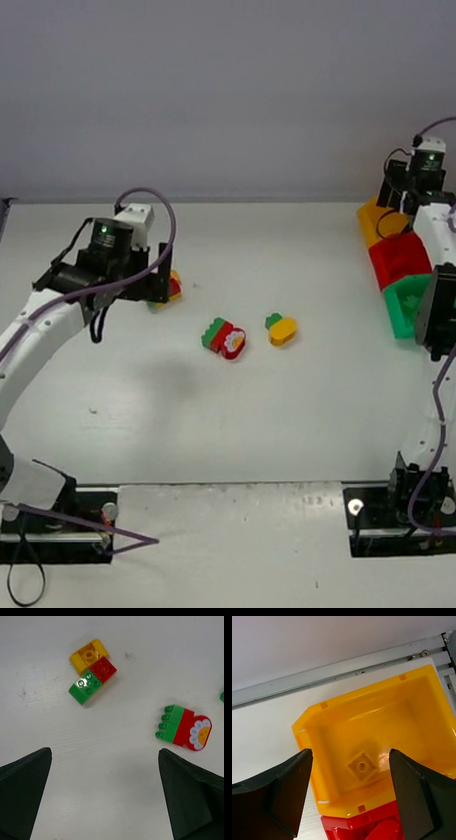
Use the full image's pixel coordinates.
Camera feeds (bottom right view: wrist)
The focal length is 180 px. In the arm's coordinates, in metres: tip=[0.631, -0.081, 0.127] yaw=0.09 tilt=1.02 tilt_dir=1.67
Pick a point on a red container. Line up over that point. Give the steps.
Red container: pixel (342, 826)
Where the gripper would land: (353, 755)
Offset right in the image ≈ -0.011 m
Offset up in the image ≈ -0.073 m
Image right, in the arm's axes = (cos(yaw), sin(yaw)) = (cos(0.09), sin(0.09)) = (0.996, 0.090)
Image up, in the arm's axes = (-sin(yaw), cos(yaw)) = (-0.090, 0.996)
Move = offset right × image right + offset up × image up = -0.011 × (0.996, 0.090) + (-0.073) × (-0.090, 0.996) = (-0.004, -0.074) m
New position = tip + move = (0.631, -0.081) + (-0.004, -0.074) = (0.627, -0.155) m
Length of the move = √((-0.004)² + (-0.074)²) = 0.074 m
Lined up to begin with (within 0.02 m)? 0.074 ≥ 0.02, so no
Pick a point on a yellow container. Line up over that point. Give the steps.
Yellow container: pixel (314, 732)
Where the gripper would land: (353, 755)
Offset right in the image ≈ -0.049 m
Offset up in the image ≈ 0.028 m
Image right, in the arm's axes = (cos(yaw), sin(yaw)) = (cos(0.09), sin(0.09)) = (0.996, 0.090)
Image up, in the arm's axes = (-sin(yaw), cos(yaw)) = (-0.090, 0.996)
Move = offset right × image right + offset up × image up = -0.049 × (0.996, 0.090) + 0.028 × (-0.090, 0.996) = (-0.051, 0.023) m
New position = tip + move = (0.631, -0.081) + (-0.051, 0.023) = (0.580, -0.058) m
Length of the move = √((-0.051)² + 0.023²) = 0.056 m
Lined up to begin with (within 0.02 m)? 0.056 ≥ 0.02, so no
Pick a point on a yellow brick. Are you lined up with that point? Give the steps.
Yellow brick: pixel (361, 766)
Where the gripper would land: (353, 755)
Offset right in the image ≈ 0.012 m
Offset up in the image ≈ -0.016 m
Image right, in the arm's axes = (cos(yaw), sin(yaw)) = (cos(0.09), sin(0.09)) = (0.996, 0.090)
Image up, in the arm's axes = (-sin(yaw), cos(yaw)) = (-0.090, 0.996)
Move = offset right × image right + offset up × image up = 0.012 × (0.996, 0.090) + (-0.016) × (-0.090, 0.996) = (0.013, -0.015) m
New position = tip + move = (0.631, -0.081) + (0.013, -0.015) = (0.644, -0.096) m
Length of the move = √(0.013² + (-0.015)²) = 0.01985 m
Lined up (within 0.02 m)? 0.01985 < 0.02, so yes
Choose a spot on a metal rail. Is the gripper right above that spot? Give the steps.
Metal rail: pixel (342, 667)
Where the gripper would land: (353, 755)
Offset right in the image ≈ -0.016 m
Offset up in the image ≈ 0.140 m
Image right, in the arm's axes = (cos(yaw), sin(yaw)) = (cos(0.09), sin(0.09)) = (0.996, 0.090)
Image up, in the arm's axes = (-sin(yaw), cos(yaw)) = (-0.090, 0.996)
Move = offset right × image right + offset up × image up = -0.016 × (0.996, 0.090) + 0.140 × (-0.090, 0.996) = (-0.029, 0.138) m
New position = tip + move = (0.631, -0.081) + (-0.029, 0.138) = (0.602, 0.057) m
Length of the move = √((-0.029)² + 0.138²) = 0.141 m
Lined up (within 0.02 m)? 0.141 ≥ 0.02, so no
